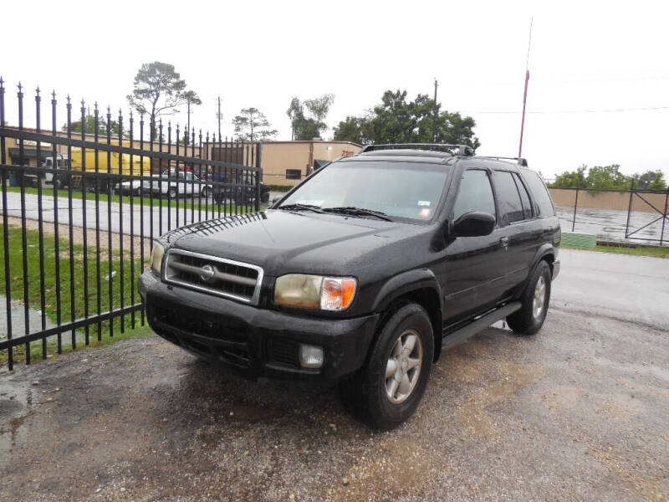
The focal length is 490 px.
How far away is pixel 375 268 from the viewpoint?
2.91 meters

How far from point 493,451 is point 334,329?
1366mm

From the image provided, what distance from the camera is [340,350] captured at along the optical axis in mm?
2684

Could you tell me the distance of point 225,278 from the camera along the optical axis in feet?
9.74

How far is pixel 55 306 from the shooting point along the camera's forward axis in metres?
5.73

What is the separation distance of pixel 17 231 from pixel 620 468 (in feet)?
35.9

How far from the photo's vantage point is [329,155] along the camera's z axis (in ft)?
129

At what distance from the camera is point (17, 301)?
571cm

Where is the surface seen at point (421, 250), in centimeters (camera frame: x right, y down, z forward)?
(60, 0, 333)

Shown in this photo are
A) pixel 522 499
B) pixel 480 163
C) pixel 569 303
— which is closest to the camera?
pixel 522 499

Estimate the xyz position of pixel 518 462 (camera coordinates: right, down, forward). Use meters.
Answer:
(1.12, 1.28, 2.96)

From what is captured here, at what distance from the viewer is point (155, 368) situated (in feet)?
13.3

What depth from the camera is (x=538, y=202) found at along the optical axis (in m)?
5.59

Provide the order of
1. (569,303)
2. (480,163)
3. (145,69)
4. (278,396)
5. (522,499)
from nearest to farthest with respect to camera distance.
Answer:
(522,499), (278,396), (480,163), (569,303), (145,69)

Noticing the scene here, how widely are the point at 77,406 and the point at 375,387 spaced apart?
209cm

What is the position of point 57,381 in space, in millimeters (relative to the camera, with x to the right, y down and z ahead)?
(-2109, 996, 3705)

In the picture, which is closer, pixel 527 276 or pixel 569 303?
pixel 527 276

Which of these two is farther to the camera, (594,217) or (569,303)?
(594,217)

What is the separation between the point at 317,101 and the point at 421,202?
7555 centimetres

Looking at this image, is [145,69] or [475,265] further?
[145,69]

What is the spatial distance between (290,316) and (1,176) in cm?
254

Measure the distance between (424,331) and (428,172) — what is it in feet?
4.65

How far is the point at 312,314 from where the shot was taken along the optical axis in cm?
275
